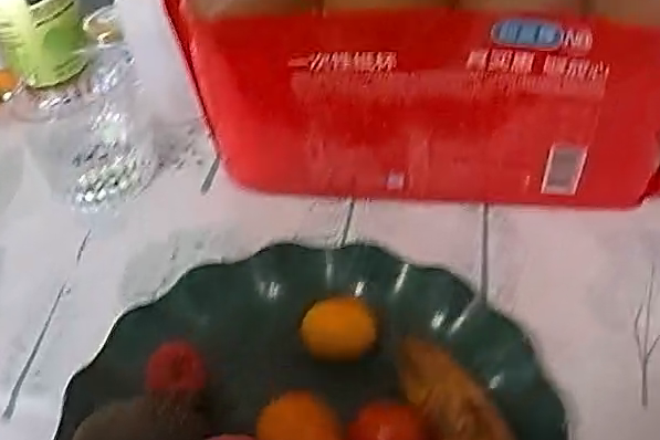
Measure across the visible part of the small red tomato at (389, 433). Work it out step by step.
True span ≈ 3.7 cm
Endpoints: (345, 435), (429, 433)
Span in pixels = sqrt((429 - 345)^2 + (435 - 433)^2) = 84 px
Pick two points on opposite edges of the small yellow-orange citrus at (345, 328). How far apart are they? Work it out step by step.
True span ≈ 3.9 cm
Endpoints: (300, 328), (378, 328)
Span in pixels = 378 - 300 = 78 px
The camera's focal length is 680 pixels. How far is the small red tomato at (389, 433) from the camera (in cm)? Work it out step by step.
Distance from the camera = focal length * true span / span in pixels = 680 * 3.7 / 84 = 30.0 cm
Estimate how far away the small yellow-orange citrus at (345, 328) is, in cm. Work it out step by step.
Distance from the camera = focal length * true span / span in pixels = 680 * 3.9 / 78 = 34.0 cm
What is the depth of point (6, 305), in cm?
41.5
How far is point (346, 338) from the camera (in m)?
0.326
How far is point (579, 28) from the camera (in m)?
0.268
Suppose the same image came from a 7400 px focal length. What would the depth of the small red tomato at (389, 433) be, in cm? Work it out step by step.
Distance from the camera = focal length * true span / span in pixels = 7400 * 3.7 / 84 = 326.0 cm
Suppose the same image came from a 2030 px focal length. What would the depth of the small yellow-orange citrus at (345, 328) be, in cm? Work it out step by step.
Distance from the camera = focal length * true span / span in pixels = 2030 * 3.9 / 78 = 101.5 cm
